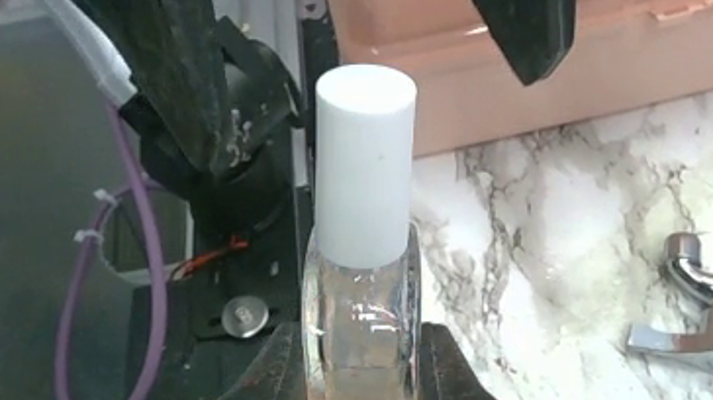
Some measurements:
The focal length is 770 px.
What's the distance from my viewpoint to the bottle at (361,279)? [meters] 0.129
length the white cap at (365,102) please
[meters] 0.033
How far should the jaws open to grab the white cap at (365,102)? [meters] 0.015
